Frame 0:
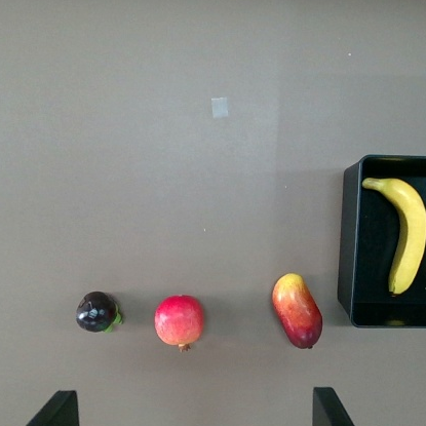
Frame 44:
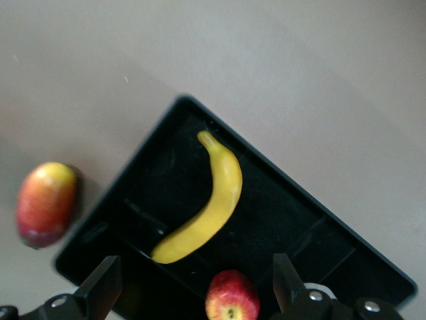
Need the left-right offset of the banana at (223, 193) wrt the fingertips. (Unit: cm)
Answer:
right by 2.1
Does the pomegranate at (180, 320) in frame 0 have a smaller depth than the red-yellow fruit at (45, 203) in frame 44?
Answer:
no
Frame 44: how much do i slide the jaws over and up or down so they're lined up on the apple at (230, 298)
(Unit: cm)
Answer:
right by 2.9; down by 11.9
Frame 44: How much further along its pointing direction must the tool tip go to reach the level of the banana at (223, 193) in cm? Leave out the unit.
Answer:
15.4
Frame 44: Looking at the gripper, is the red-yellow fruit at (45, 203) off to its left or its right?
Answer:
left
